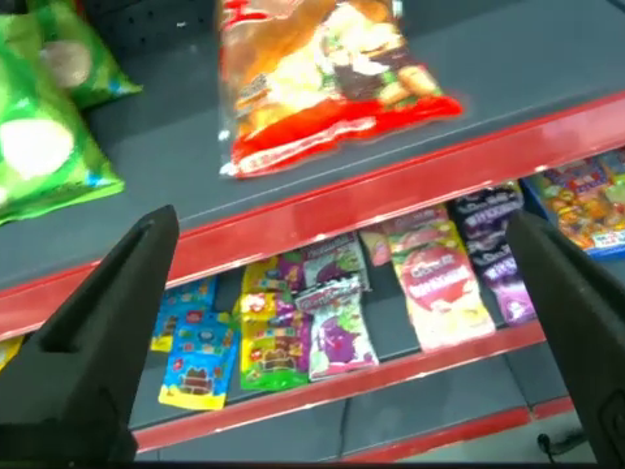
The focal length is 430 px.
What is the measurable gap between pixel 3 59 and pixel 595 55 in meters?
0.458

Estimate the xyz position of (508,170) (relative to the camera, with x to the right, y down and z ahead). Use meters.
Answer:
(0.143, -0.047, 0.313)

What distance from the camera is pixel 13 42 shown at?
346 millimetres

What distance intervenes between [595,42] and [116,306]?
0.389 metres

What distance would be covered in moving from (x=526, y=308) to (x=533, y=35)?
40.0 cm

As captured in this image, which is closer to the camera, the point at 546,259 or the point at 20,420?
the point at 20,420

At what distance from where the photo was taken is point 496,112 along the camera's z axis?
310mm

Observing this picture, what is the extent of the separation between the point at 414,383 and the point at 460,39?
78.5 centimetres

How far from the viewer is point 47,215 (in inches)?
14.84

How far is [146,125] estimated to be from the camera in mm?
419

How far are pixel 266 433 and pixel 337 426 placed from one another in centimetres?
16.5

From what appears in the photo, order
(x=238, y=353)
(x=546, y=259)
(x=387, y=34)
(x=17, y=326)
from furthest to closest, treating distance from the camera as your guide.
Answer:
(x=238, y=353) > (x=17, y=326) > (x=387, y=34) > (x=546, y=259)

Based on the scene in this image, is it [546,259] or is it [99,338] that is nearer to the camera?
[99,338]

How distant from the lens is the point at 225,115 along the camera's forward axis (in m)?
0.344

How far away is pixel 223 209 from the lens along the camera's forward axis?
12.64 inches

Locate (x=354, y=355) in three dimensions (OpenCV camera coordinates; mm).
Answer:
(63, 181, 635)

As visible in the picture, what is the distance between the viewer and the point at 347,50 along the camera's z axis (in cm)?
30.2

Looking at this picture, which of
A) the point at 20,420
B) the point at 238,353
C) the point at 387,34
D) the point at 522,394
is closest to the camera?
the point at 20,420

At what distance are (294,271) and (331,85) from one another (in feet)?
1.559

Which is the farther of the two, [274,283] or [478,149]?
[274,283]

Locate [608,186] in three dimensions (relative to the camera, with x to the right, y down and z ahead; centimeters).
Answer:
(46.9, -7.5, 67.7)

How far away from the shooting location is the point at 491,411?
91.0cm

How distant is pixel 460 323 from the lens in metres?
0.633
